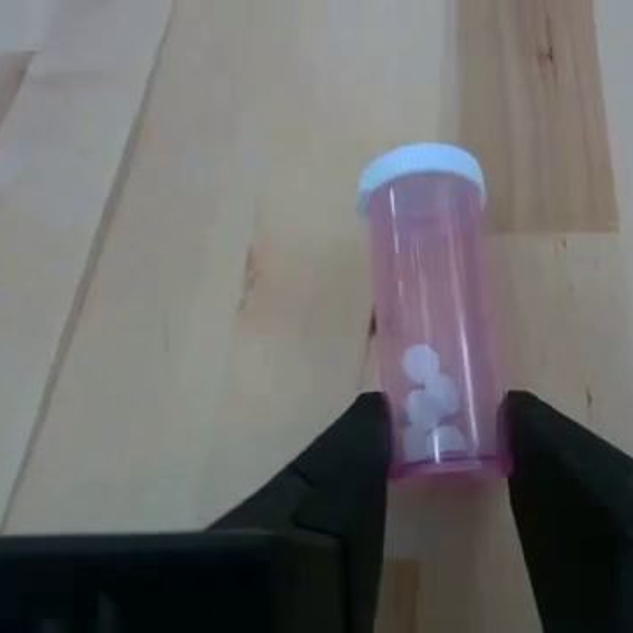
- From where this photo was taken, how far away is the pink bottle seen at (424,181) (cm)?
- Close to 11.3 centimetres.
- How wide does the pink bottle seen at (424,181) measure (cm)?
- My estimate is 2.3 centimetres.
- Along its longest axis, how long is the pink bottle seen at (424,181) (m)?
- It's about 0.063 metres long.
